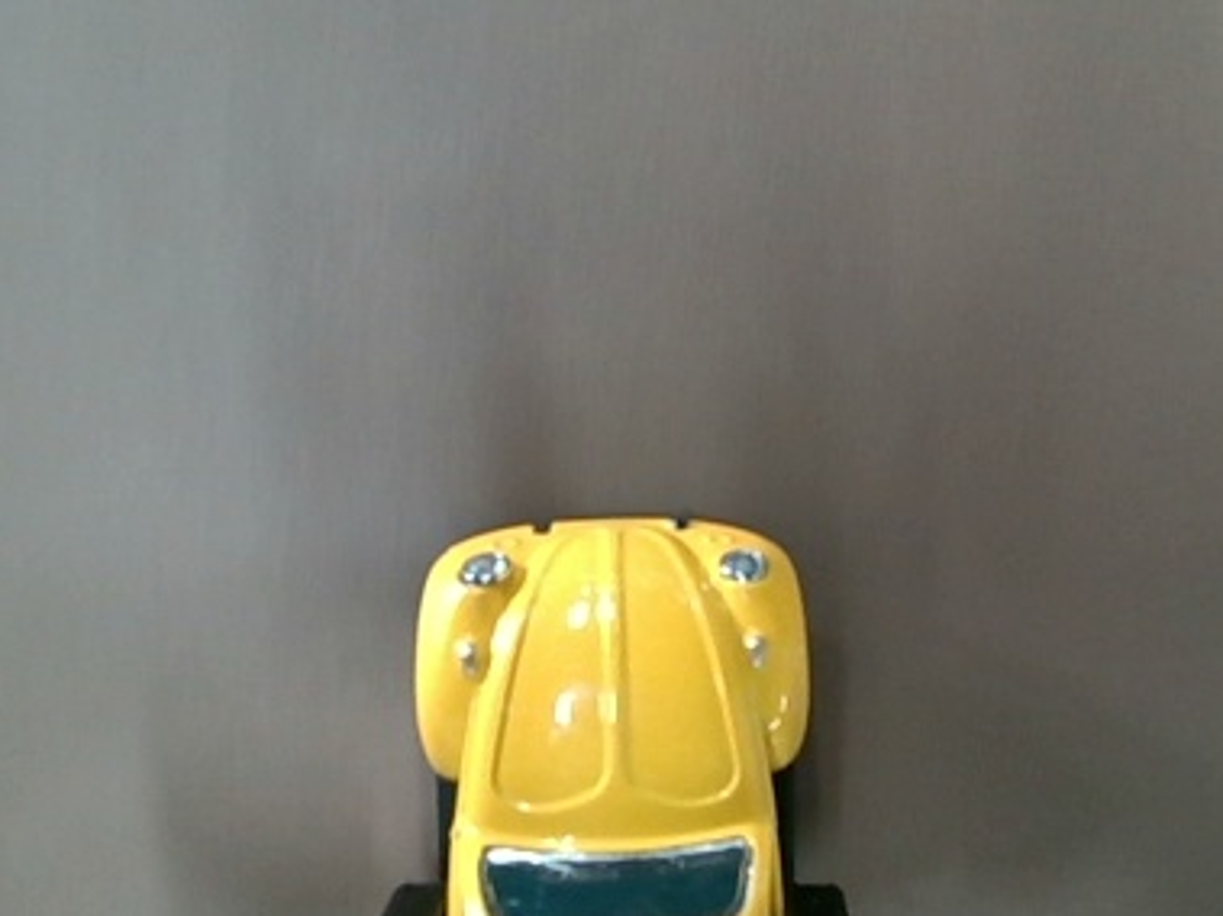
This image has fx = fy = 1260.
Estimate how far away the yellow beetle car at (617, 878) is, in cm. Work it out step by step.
True size: about 3.6 cm
Endpoints: (450, 878), (779, 878)
Size in the image = 779 - 450 = 329 px
Depth = focal length * true size / size in the image = 1260 * 3.6 / 329 = 13.8 cm
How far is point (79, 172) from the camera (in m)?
0.156
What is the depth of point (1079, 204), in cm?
16.6
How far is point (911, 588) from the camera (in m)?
0.167
